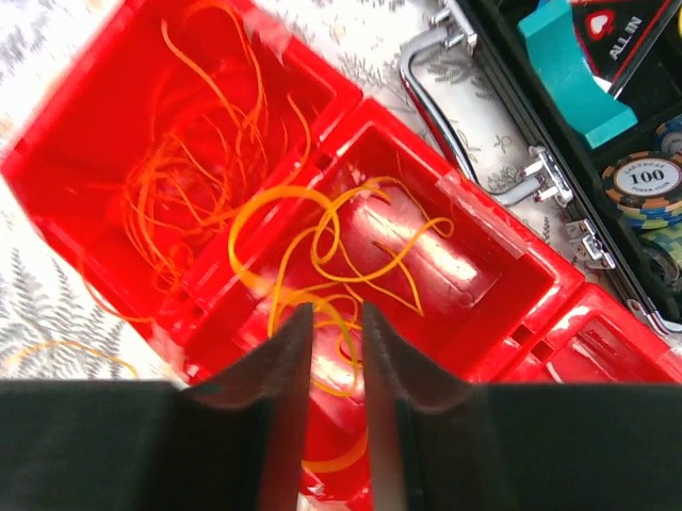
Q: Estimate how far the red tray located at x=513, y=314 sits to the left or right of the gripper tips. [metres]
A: right: 0.075
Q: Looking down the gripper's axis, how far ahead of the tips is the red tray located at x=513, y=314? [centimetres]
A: 1.6
